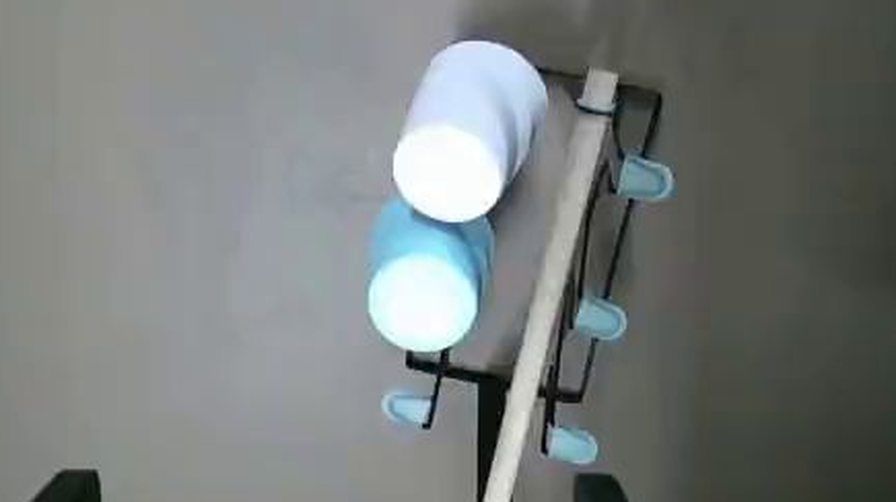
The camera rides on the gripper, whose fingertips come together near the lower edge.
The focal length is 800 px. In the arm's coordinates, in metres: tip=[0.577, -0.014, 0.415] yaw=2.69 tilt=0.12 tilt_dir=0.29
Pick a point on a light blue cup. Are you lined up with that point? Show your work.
Light blue cup: pixel (429, 264)
Going straight down, the gripper lands at: (422, 215)
Gap right in the picture ≈ 0.005 m
Gap up in the picture ≈ -0.021 m
Picture right, in the arm's axes = (cos(yaw), sin(yaw)) = (cos(2.69), sin(2.69)) = (-0.900, 0.436)
Picture up, in the arm's axes = (-sin(yaw), cos(yaw)) = (-0.436, -0.900)
Move = gap right × picture right + gap up × picture up = 0.005 × (-0.900, 0.436) + (-0.021) × (-0.436, -0.900) = (0.005, 0.021) m
Goal = tip + move = (0.577, -0.014) + (0.005, 0.021) = (0.582, 0.007) m
Distance to move = √(0.005² + 0.021²) = 0.022 m
Lined up (within 0.02 m)? 0.022 ≥ 0.02, so no
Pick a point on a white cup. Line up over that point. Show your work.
White cup: pixel (478, 101)
Going straight down, the gripper lands at: (422, 215)
Gap right in the picture ≈ 0.029 m
Gap up in the picture ≈ 0.060 m
Picture right, in the arm's axes = (cos(yaw), sin(yaw)) = (cos(2.69), sin(2.69)) = (-0.900, 0.436)
Picture up, in the arm's axes = (-sin(yaw), cos(yaw)) = (-0.436, -0.900)
Move = gap right × picture right + gap up × picture up = 0.029 × (-0.900, 0.436) + 0.060 × (-0.436, -0.900) = (-0.052, -0.041) m
Goal = tip + move = (0.577, -0.014) + (-0.052, -0.041) = (0.525, -0.055) m
Distance to move = √((-0.052)² + (-0.041)²) = 0.066 m
Lined up already (within 0.02 m)? 0.066 ≥ 0.02, so no
